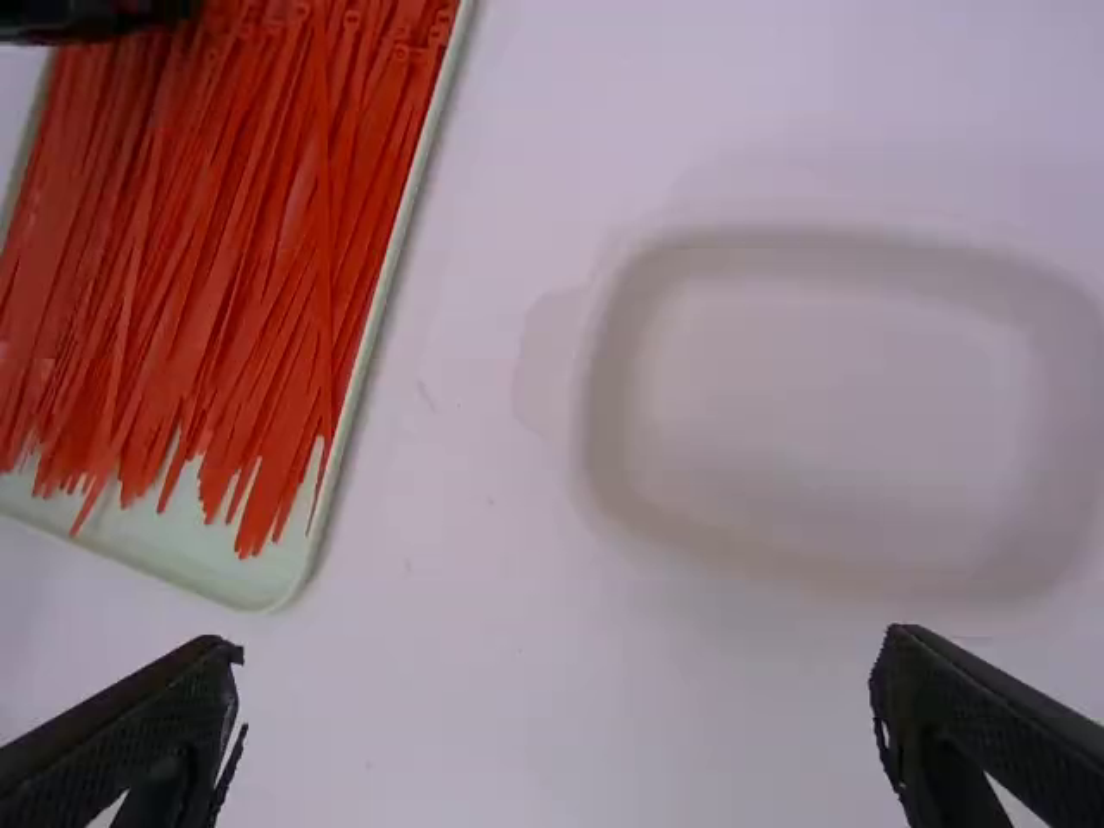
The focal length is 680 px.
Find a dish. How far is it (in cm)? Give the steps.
Pixel: (828, 416)
Endpoints: (818, 578), (871, 232)
Size in the image = sqrt((871 - 818)^2 + (578 - 232)^2) = 350 px
True size: about 14.4 cm
Distance = focal length * true size / size in the image = 680 * 14.4 / 350 = 28.0 cm
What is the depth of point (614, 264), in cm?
27.0
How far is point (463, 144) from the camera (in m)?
0.336
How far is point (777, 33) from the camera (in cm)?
30.2
